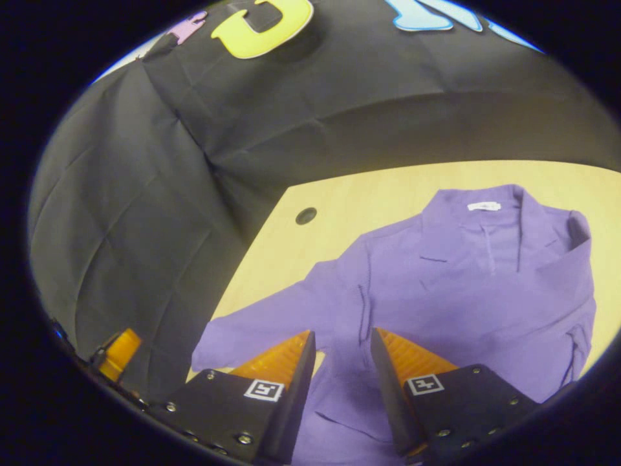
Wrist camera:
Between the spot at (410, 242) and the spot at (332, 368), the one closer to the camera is the spot at (332, 368).
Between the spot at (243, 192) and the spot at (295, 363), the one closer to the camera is the spot at (295, 363).
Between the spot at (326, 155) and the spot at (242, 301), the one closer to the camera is the spot at (242, 301).
